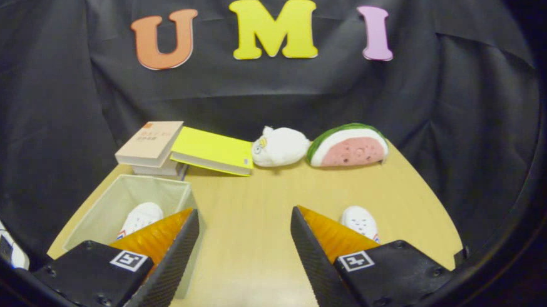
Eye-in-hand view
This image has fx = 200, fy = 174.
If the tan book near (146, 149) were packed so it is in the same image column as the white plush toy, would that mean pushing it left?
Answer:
no
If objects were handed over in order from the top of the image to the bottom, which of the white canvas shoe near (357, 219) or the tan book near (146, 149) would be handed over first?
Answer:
the tan book
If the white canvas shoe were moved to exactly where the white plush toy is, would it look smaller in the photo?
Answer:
yes
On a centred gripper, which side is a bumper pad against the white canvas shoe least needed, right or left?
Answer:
left
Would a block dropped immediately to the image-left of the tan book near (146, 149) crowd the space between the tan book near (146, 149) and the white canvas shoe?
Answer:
no
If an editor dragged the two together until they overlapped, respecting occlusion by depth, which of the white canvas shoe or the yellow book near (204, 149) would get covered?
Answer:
the yellow book
